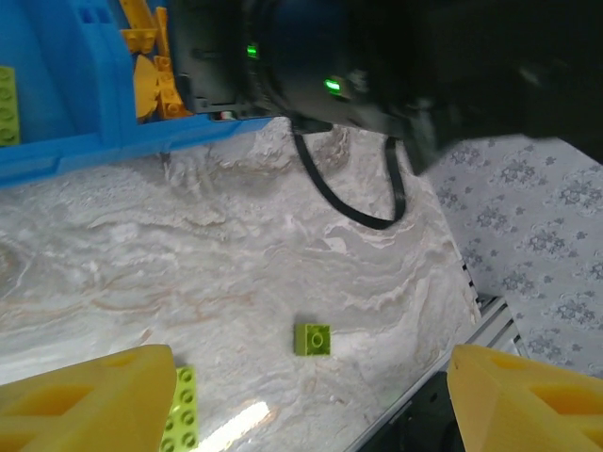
If the photo were cut along a vertical line running between the lime green lego at (x=313, y=338) and the small green brick at (x=9, y=107), which piece would hold the small green brick at (x=9, y=107), the right or left one?
Left.
Pulling a string tight with the lime green lego at (x=313, y=338) as the anchor and the small green brick at (x=9, y=107) as the far end, which way does it stretch in the image, left or right?
Left.
